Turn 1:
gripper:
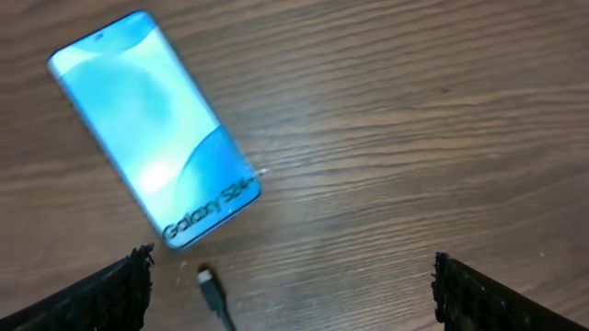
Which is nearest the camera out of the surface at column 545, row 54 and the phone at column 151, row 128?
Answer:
phone at column 151, row 128
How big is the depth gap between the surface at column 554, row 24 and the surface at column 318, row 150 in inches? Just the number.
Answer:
1.7
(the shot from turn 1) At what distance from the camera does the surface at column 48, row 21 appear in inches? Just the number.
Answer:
8.2
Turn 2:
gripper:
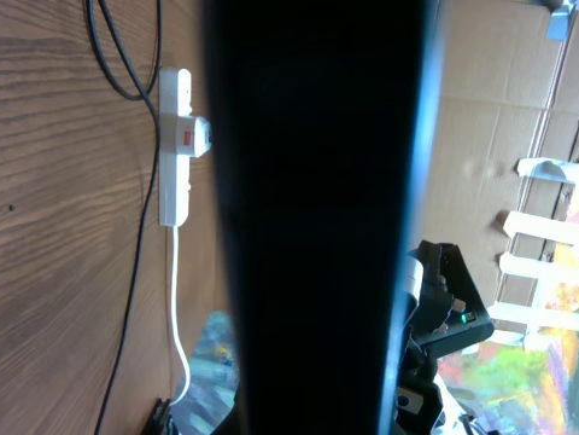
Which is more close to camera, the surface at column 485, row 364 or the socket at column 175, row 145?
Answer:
socket at column 175, row 145
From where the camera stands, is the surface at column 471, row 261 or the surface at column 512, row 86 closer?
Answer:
surface at column 512, row 86
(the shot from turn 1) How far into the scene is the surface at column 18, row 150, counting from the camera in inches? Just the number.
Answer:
7.8
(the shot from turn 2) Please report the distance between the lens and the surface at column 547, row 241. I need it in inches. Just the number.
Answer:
38.6
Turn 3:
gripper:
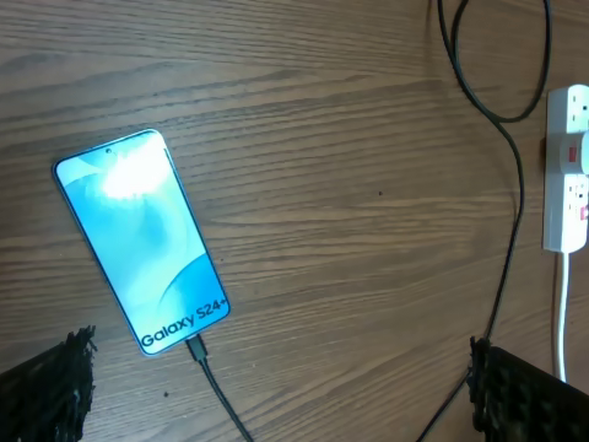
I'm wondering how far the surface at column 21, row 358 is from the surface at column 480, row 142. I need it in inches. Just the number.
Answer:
18.7
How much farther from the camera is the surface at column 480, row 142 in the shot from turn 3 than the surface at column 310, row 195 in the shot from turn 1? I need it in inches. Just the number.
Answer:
9.0
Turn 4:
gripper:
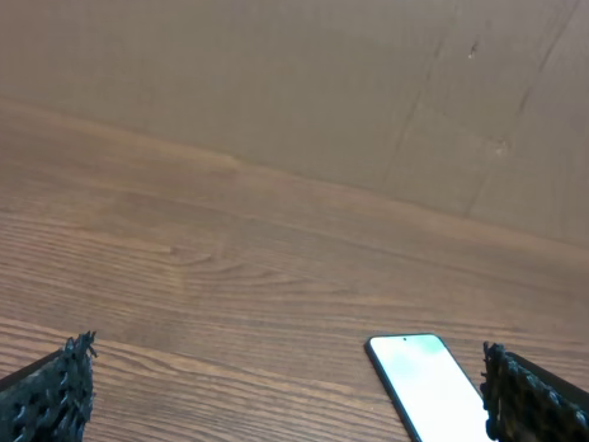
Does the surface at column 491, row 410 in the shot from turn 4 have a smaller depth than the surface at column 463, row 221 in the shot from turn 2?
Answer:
Yes.
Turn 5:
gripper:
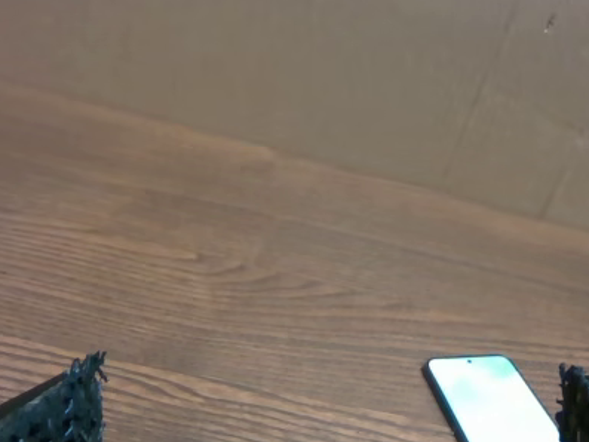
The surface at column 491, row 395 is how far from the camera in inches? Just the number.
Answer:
12.7
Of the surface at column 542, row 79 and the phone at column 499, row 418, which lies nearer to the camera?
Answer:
phone at column 499, row 418
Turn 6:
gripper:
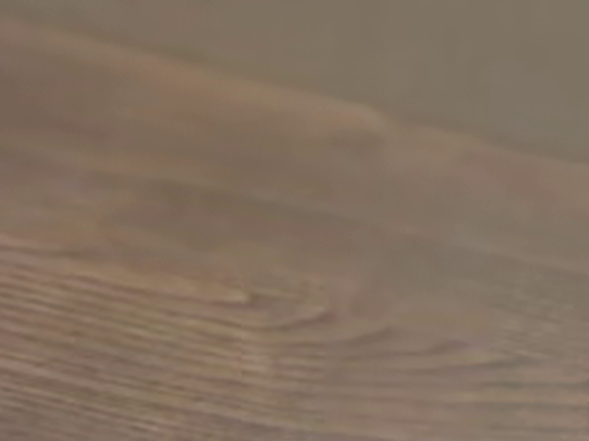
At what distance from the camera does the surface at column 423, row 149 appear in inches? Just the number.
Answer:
22.8
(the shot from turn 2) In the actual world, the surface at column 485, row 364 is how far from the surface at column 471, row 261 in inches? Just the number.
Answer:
13.7
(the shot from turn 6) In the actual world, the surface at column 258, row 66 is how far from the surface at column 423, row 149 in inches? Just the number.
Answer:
5.7
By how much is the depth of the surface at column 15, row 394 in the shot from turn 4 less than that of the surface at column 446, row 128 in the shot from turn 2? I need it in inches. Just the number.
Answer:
33.3
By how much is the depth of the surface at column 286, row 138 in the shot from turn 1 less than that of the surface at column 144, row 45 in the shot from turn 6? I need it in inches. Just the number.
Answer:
16.8
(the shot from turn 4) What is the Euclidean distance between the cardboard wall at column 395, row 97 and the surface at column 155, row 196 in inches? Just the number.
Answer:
13.8
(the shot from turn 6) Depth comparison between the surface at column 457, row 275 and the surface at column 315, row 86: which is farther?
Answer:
surface at column 315, row 86
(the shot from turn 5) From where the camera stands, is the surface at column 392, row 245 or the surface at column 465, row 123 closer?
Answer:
surface at column 392, row 245
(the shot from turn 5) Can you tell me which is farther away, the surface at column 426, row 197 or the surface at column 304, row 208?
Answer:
surface at column 426, row 197
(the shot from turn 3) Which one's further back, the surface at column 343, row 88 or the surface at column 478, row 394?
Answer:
surface at column 343, row 88
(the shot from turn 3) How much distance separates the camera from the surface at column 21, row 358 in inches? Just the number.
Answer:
10.6
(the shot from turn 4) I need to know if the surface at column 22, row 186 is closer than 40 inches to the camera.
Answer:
Yes.
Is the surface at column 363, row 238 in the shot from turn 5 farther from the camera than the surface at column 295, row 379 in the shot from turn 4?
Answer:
Yes.
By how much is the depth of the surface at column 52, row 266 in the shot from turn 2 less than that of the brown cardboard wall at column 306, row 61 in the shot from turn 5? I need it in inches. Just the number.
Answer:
10.4
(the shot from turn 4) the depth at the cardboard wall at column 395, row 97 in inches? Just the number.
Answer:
22.8
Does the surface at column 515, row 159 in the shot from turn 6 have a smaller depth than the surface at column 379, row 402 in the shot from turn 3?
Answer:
No.
